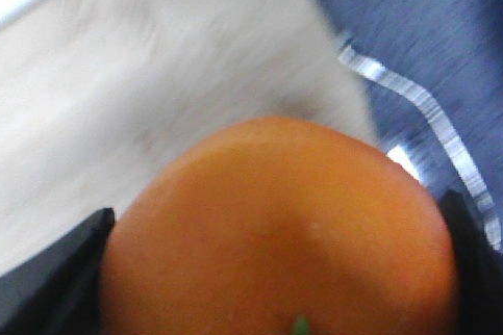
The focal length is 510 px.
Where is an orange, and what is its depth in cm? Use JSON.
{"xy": [283, 224], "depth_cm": 8.5}
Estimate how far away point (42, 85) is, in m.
0.170
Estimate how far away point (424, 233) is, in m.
0.091
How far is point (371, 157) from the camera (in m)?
0.098
